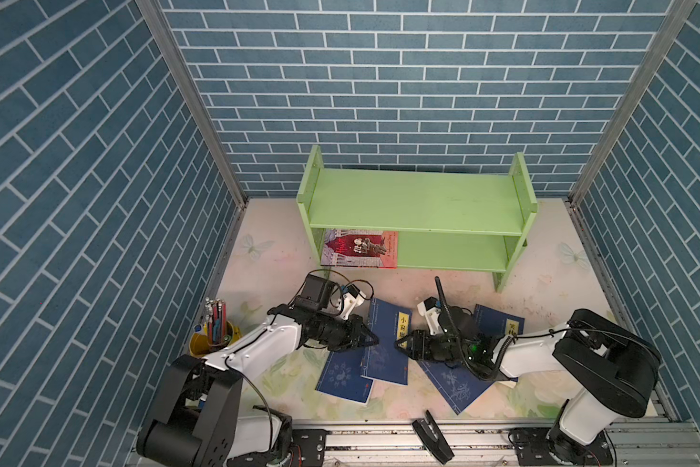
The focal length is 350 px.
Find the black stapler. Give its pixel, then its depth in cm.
(429, 433), 76.0 cm
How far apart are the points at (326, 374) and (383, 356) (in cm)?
14.9
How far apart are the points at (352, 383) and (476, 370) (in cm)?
30.9
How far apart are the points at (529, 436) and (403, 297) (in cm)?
44.0
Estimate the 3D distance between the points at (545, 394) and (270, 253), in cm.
86.1
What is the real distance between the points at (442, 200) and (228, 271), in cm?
69.2
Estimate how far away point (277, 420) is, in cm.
64.3
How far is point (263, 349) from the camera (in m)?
0.533
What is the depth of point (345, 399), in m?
0.807
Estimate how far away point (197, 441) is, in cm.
41.7
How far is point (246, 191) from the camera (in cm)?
128.0
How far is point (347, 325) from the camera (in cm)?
77.0
